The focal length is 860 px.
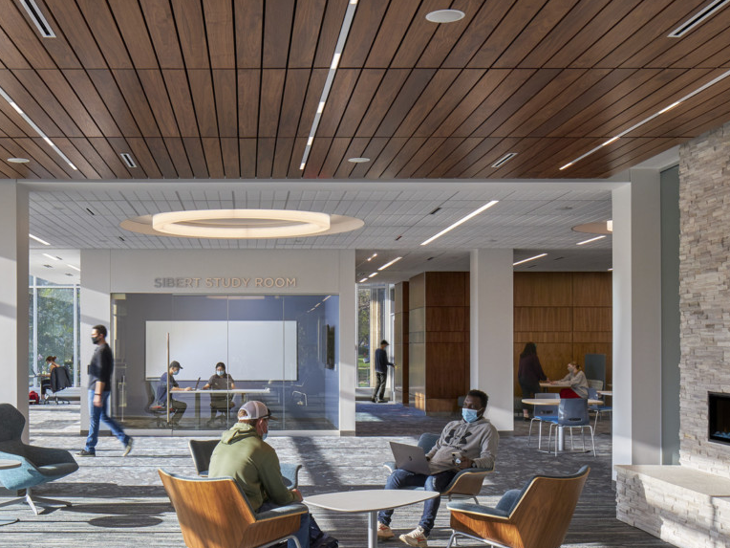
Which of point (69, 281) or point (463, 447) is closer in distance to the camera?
point (463, 447)

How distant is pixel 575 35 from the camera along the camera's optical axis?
17.8 ft

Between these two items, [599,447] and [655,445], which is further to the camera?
[599,447]

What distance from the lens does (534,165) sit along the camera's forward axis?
31.4 ft

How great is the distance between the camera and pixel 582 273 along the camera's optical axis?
2295 centimetres

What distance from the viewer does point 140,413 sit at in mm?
16456

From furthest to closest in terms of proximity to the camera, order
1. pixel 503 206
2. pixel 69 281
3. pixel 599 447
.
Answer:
pixel 69 281 → pixel 599 447 → pixel 503 206

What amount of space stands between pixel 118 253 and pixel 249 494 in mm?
11697

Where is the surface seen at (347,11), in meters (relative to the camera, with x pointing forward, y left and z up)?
(4.96, 0.11, 1.46)

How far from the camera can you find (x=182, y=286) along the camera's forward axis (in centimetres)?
1642

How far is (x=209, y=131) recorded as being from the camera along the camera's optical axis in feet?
25.0

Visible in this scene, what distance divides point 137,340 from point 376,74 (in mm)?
11572

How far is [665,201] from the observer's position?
9.95 meters

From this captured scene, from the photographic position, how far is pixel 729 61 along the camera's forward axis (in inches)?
235

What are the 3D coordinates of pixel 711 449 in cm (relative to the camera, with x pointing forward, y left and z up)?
(762, -304, -155)

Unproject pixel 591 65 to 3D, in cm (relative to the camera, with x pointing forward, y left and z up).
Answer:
(601, -152, 139)

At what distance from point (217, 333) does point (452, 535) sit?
11.2 meters

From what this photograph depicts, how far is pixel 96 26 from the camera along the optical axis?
5.11 meters

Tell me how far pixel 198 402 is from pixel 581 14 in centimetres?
1292

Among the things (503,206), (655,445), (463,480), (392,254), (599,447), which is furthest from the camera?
(392,254)

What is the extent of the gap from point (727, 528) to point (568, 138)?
3730 mm

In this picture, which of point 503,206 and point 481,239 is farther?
point 481,239

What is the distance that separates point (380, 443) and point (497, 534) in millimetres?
9257
